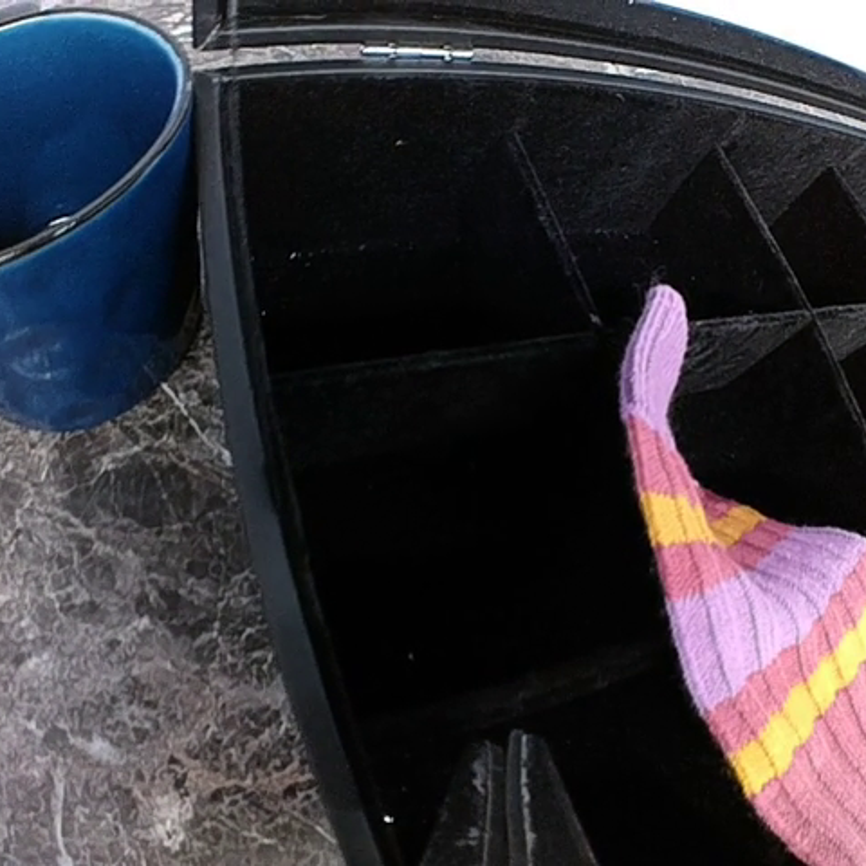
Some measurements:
In a sideways sweep starting at the far right edge of the camera view, does the gripper line up with the dark blue cup located at [64, 280] before or after its current spot?
after
In which direction, leftward or rightward from the camera, would a sideways sweep of the dark blue cup located at [64, 280] bring it into contact with the sock located at [838, 758]?
rightward
If pixel rows were numbered from the bottom of the photo upward, which of the dark blue cup located at [64, 280] or the sock located at [838, 758] would sit on a lower-numbered row?
the sock
